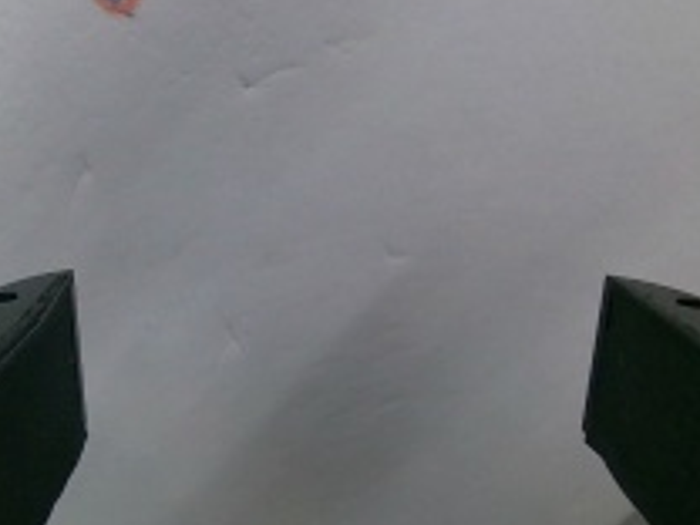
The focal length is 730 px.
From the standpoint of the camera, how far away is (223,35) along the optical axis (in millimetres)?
135

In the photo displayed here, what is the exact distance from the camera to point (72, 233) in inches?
5.46

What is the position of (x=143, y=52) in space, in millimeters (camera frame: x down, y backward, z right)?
(-40, -135, -39)

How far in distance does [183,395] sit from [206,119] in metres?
0.054

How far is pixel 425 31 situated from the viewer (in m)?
0.136

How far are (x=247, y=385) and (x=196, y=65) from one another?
0.062m

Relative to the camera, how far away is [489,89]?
138mm

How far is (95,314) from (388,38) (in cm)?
7.7

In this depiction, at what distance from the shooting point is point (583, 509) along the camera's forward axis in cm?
14.6

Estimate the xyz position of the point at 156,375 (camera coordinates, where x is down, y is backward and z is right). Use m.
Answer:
(0.022, -0.142, -0.039)

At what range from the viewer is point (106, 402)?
0.467ft

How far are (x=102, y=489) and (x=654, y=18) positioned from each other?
5.42 inches

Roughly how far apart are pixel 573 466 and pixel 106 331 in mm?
95

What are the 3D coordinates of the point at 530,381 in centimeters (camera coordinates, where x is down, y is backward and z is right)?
(2.3, -14.3, 3.4)

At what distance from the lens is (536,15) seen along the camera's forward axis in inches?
5.37

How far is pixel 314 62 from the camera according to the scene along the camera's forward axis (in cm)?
13.6

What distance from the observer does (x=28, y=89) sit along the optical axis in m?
0.135

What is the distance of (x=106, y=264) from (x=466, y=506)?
0.085 m
